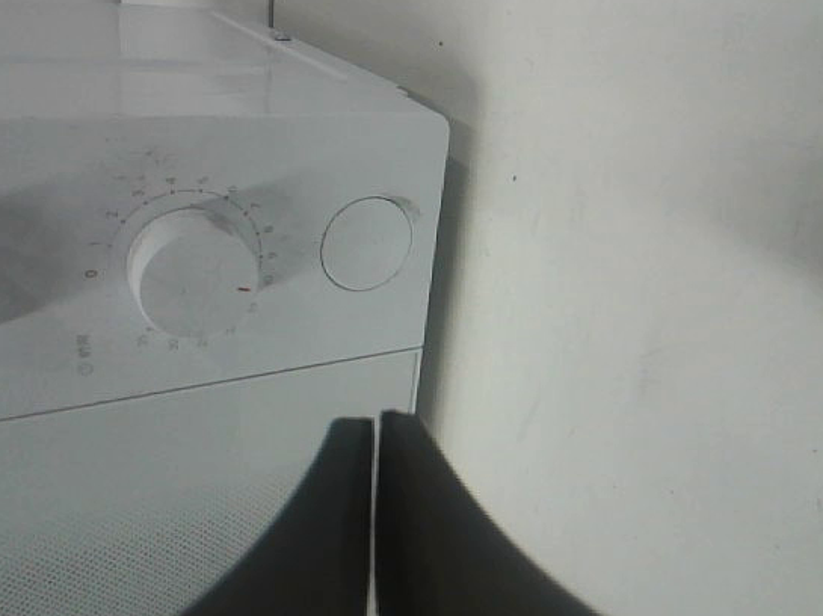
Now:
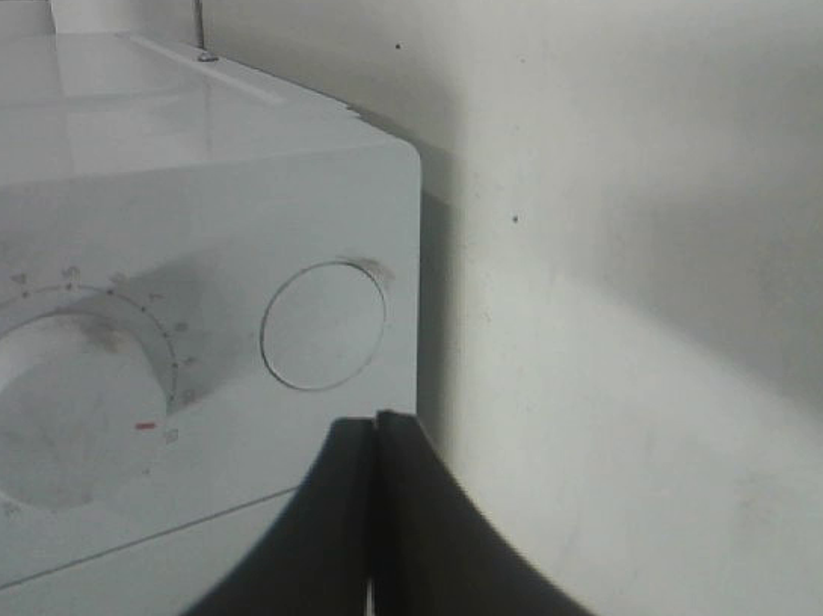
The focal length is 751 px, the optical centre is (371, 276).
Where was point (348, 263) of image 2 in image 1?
[388, 199]
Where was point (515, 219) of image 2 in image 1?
[514, 179]
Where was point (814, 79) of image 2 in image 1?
[699, 90]
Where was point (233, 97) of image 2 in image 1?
[309, 71]
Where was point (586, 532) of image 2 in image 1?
[541, 406]
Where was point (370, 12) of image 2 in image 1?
[420, 15]
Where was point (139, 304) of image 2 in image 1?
[243, 209]
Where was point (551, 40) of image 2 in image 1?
[549, 50]
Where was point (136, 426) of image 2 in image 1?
[238, 289]
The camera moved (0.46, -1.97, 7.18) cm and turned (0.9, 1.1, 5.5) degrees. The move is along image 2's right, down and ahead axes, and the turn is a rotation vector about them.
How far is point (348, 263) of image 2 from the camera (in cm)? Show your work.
In image 1: (388, 199)
Lens distortion: small
With the camera's turn undone = (388, 199) rotated by (-0.9, -1.1, -5.5) degrees = (367, 210)
Parallax in y = 210 - 263 = -53 px
Pixels from centre = 210 - 276 = -66 px
Depth = (focal length · move down - pixels from centre · move ahead) / parallax = (751 · (-1.97) - (-66) · 7.18) / (-53) = (-1479.47 - (-473.88)) / (-53) = -1005.59 / (-53) = 19.0 cm
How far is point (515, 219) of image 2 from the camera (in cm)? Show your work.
In image 1: (514, 179)
Lens distortion: small
With the camera's turn undone = (514, 179) rotated by (-0.9, -1.1, -5.5) degrees = (490, 179)
Parallax in y = 179 - 219 = -40 px
Pixels from centre = 179 - 276 = -97 px
Depth = (focal length · move down - pixels from centre · move ahead) / parallax = (751 · (-1.97) - (-97) · 7.18) / (-40) = (-1479.47 - (-696.46)) / (-40) = -783.01 / (-40) = 19.6 cm
